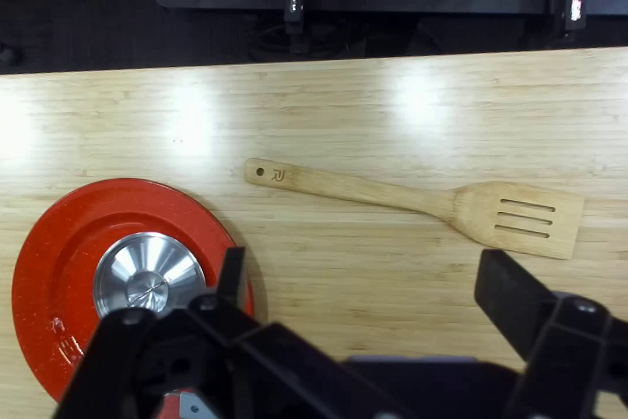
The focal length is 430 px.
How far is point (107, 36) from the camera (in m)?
1.272
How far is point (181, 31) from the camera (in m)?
1.229
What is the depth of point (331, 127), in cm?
41.1
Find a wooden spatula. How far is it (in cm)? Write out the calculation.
Position in the image: (361, 189)
Endpoints: (243, 169), (578, 228)
Apparent size = sqrt((578 - 243)**2 + (228 - 169)**2) = 340 px
Actual size ~ 30.8 cm
Depth = focal length * actual size / apparent size = 430 * 30.8 / 340 = 39.0 cm
